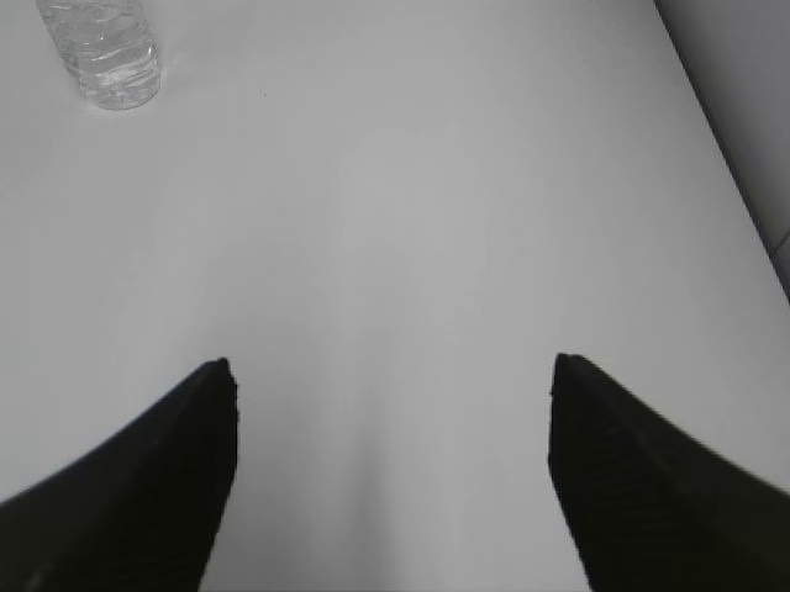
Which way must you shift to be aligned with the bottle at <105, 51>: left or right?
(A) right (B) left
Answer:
B
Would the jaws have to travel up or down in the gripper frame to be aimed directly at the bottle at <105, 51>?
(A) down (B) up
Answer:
B
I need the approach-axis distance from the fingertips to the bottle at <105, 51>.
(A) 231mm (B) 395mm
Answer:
B
